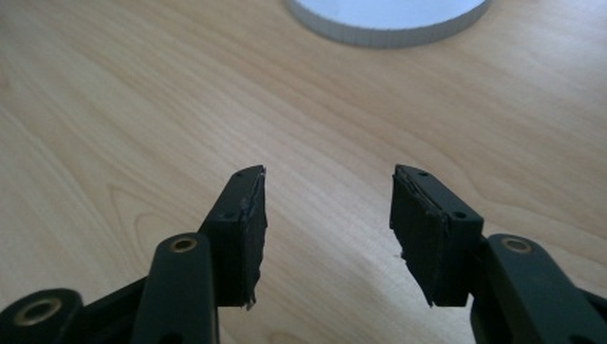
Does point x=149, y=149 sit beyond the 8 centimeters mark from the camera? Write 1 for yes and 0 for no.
1
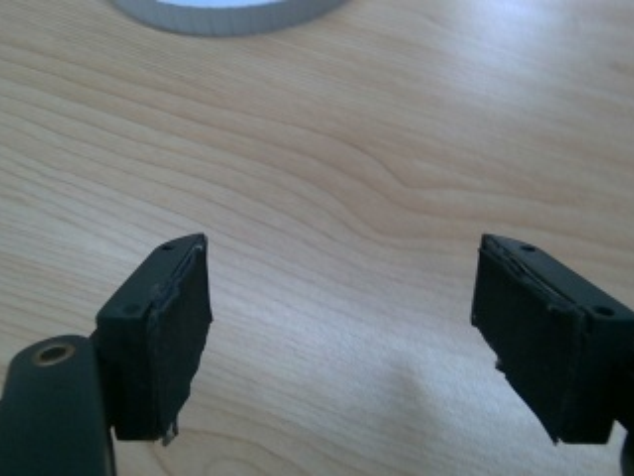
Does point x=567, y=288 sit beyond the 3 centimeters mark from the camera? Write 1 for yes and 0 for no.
1
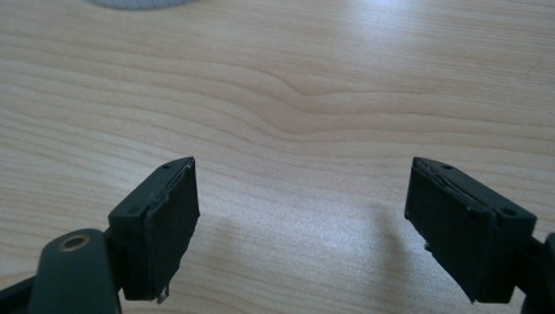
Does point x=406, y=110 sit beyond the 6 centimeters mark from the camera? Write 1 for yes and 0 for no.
1
